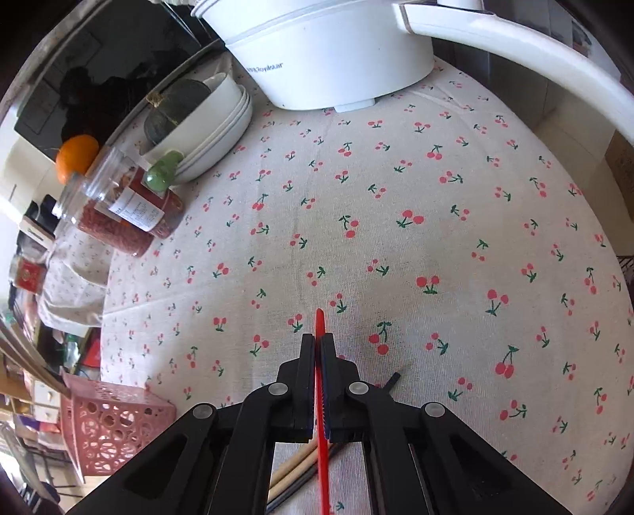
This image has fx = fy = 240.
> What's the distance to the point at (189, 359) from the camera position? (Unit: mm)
Somewhere near 177 mm.
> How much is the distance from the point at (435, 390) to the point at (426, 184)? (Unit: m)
Roughly 0.132 m.
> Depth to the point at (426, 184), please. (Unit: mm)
Close to 150 mm.
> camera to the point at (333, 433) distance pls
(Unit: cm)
Approximately 6.5 cm.
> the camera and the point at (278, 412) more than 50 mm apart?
Yes.
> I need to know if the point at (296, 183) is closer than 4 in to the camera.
No.
